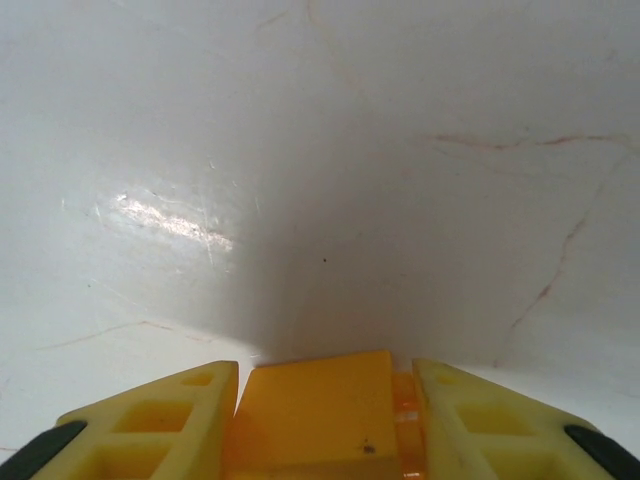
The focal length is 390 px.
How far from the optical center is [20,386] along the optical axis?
0.409 ft

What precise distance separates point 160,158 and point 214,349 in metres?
0.053

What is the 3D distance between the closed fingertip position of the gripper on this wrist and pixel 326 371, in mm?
5

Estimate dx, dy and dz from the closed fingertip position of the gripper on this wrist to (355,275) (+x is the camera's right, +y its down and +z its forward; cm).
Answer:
(0.8, -2.5, 0.1)

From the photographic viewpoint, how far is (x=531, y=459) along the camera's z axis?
0.059 m

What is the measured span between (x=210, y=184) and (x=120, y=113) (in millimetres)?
25

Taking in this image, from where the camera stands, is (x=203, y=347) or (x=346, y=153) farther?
(x=203, y=347)

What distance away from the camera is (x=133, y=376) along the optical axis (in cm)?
11.7

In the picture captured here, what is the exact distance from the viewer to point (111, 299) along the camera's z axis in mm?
107

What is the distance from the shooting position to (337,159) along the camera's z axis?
3.34 inches

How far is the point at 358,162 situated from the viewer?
0.278 feet

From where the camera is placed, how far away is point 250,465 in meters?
0.076

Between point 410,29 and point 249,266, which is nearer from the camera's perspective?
point 410,29

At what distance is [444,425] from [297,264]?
4.8 centimetres

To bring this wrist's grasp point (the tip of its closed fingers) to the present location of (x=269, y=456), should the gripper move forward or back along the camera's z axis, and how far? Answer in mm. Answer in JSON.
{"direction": "back", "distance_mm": 17}

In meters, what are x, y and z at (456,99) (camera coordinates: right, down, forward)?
(0.027, -0.028, 0.077)

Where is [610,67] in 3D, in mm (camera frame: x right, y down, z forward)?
(54, -32, 72)

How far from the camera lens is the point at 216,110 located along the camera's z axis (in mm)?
84

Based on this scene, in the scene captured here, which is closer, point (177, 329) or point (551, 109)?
point (551, 109)

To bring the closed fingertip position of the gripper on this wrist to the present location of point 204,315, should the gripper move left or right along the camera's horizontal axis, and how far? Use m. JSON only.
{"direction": "left", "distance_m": 0.032}

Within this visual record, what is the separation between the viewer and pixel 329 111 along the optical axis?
3.21 inches

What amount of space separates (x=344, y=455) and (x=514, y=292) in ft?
0.173

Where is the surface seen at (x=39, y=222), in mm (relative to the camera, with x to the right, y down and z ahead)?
(-72, -5, 101)

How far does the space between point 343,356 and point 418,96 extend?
0.216 feet

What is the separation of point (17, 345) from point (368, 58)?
0.421 feet
